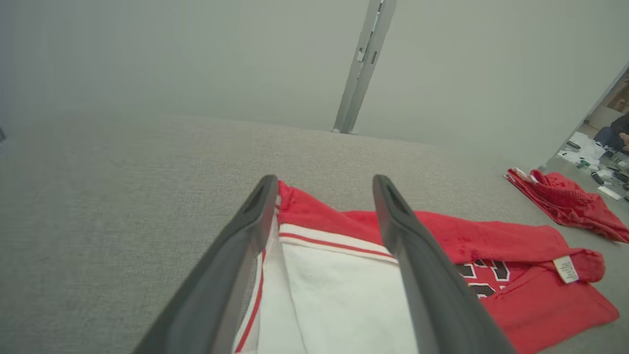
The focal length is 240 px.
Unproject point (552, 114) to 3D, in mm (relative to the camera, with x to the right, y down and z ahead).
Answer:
(937, -216, 908)

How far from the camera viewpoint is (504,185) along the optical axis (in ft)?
1.525

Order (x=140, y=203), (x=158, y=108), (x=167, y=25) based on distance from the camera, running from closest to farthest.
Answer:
(x=140, y=203) → (x=167, y=25) → (x=158, y=108)

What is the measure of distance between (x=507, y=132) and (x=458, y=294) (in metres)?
1.155

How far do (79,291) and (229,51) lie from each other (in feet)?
1.973

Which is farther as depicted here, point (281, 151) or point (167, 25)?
point (167, 25)

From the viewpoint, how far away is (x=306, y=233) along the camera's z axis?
0.224m

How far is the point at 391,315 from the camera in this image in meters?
0.201

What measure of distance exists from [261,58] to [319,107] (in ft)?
0.746

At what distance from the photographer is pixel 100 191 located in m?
0.247

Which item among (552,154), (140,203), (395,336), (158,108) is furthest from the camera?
(552,154)

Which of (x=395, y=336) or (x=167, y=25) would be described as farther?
(x=167, y=25)

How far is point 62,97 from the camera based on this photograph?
1.957ft

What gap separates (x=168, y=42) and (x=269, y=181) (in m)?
0.670

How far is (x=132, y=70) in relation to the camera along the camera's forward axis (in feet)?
1.951

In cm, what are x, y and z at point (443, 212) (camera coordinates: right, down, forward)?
(18.3, 6.2, 33.8)

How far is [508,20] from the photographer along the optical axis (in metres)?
0.693

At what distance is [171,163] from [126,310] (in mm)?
179

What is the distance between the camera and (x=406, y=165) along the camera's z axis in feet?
1.401

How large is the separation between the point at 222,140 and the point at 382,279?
0.975 ft

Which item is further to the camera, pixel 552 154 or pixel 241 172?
pixel 552 154

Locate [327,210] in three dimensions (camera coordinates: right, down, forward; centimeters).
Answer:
(1.2, 4.2, 24.4)

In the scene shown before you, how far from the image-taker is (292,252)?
0.218 m
